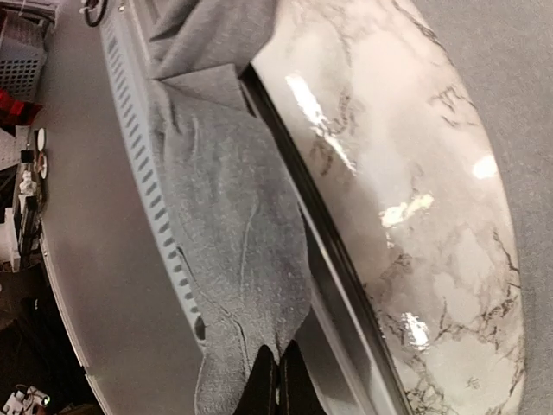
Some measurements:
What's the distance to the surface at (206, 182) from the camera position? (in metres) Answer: 0.152 m
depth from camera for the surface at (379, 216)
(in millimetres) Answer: 125 mm
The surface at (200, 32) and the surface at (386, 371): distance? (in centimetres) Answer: 20.5 cm
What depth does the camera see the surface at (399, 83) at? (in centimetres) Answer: 11.3 cm
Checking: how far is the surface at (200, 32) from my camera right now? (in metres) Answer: 0.145 m
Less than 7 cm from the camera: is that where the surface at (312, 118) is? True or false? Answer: false
